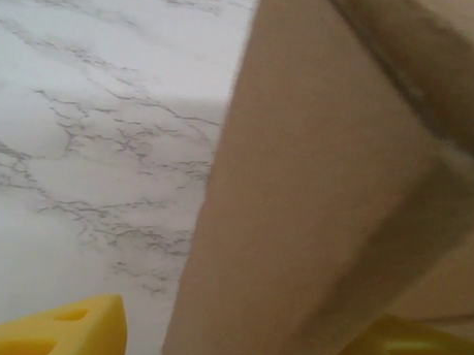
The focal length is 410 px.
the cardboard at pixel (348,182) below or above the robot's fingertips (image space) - above
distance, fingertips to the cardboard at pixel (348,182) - 60 mm
